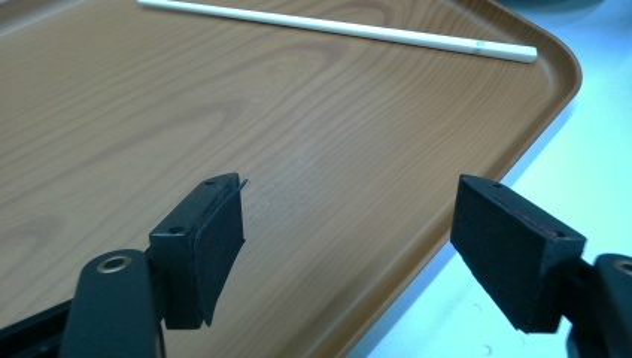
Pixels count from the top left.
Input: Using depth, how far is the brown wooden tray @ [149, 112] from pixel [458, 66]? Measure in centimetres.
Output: Approximately 18.0 cm.
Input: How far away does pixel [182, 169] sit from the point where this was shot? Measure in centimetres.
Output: Approximately 15.8 cm.
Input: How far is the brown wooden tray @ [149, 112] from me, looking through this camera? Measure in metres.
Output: Approximately 0.171 m.
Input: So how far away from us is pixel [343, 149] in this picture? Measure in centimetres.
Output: Approximately 16.6 cm.
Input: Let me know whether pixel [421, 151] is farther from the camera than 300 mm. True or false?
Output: False.
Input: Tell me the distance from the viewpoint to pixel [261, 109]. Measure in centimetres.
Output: Approximately 17.5 cm.
